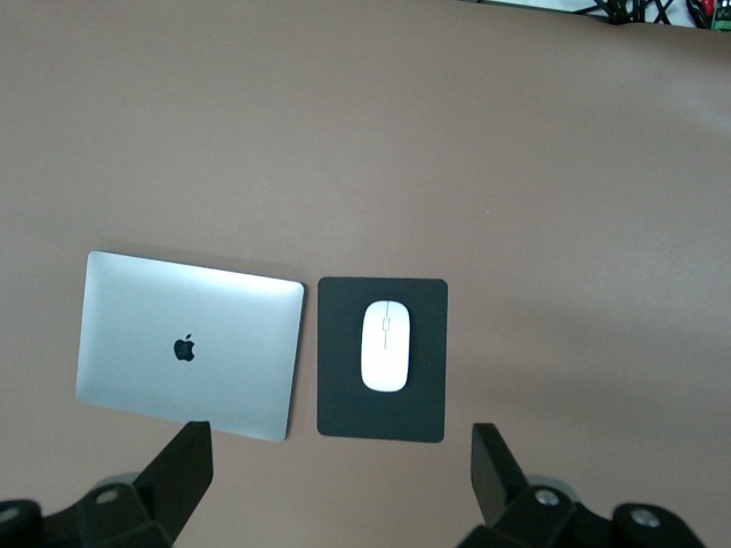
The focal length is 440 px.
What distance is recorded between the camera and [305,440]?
0.582 meters

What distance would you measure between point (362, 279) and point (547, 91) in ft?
1.047

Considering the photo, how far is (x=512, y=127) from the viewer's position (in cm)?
53.5

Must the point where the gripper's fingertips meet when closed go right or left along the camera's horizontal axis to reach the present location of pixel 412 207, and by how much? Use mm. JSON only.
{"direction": "right", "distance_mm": 65}

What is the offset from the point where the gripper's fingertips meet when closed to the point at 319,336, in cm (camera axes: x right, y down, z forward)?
(-5.4, 1.2, 40.8)

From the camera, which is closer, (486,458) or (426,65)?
(486,458)

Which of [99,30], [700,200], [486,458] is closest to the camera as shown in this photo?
[486,458]

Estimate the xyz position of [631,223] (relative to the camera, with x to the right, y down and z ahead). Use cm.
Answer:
(31.3, -6.7, 52.5)

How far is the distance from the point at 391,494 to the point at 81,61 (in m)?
0.711

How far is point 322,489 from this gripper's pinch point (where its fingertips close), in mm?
473

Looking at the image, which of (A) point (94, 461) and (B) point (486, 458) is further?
(A) point (94, 461)

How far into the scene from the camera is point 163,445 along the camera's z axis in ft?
1.981

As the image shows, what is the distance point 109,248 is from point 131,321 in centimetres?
10.6

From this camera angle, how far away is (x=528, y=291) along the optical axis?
54.2cm

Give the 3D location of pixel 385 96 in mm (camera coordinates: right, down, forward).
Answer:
(20, -228, 551)

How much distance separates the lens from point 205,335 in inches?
22.86

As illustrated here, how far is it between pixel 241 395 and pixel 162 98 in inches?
16.00

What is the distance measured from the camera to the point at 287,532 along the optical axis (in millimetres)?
590

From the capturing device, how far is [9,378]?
62.6 cm

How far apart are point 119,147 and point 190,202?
0.126 metres

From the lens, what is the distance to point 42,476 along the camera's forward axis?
24.67 inches

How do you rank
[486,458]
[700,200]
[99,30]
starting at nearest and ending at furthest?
1. [486,458]
2. [700,200]
3. [99,30]

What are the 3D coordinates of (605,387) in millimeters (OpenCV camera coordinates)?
(289, 133, 536)

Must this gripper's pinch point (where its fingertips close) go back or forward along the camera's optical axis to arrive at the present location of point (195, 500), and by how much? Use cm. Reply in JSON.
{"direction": "back", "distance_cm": 2.5}

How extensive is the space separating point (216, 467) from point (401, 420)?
261mm

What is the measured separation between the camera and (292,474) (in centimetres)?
58.5

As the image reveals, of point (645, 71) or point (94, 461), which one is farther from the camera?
point (94, 461)
